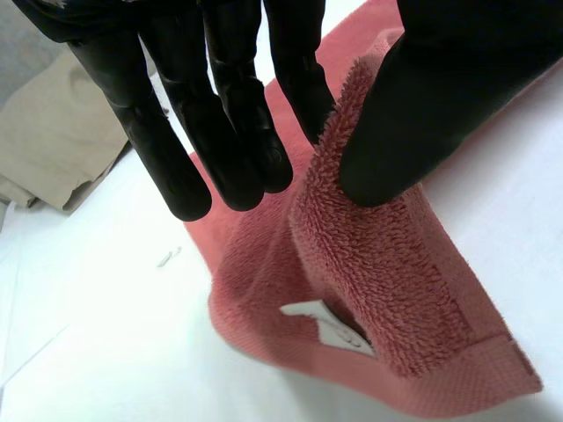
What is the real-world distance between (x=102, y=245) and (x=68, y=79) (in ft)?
0.915

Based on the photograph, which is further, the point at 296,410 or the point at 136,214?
the point at 136,214

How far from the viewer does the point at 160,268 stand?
0.311 meters

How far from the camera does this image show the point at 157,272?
1.012ft

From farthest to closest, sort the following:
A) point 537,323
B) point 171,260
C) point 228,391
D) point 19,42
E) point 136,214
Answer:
point 19,42 > point 136,214 > point 171,260 > point 228,391 > point 537,323

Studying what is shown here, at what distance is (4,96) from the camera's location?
633 mm

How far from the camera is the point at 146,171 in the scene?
16.70 inches

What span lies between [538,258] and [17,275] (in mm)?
529

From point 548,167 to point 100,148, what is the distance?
0.490 m

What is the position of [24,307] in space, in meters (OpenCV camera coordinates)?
(-0.282, 0.102, 0.374)

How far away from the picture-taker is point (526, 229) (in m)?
0.192

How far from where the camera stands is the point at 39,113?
481 mm

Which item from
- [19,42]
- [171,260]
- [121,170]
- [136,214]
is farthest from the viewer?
[19,42]

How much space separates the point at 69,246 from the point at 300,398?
342 millimetres

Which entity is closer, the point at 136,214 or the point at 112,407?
the point at 112,407

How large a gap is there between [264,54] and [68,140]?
29.4 centimetres

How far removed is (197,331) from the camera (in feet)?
0.836

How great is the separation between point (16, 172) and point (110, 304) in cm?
29.6

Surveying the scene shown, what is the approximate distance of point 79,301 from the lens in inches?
13.14

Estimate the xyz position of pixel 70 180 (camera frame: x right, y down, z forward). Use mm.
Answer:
(-280, -44, 454)

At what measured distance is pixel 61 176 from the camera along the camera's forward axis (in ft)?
1.503

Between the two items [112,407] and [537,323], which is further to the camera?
[112,407]

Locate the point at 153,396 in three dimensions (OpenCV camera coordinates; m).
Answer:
(-0.090, 0.128, 0.240)
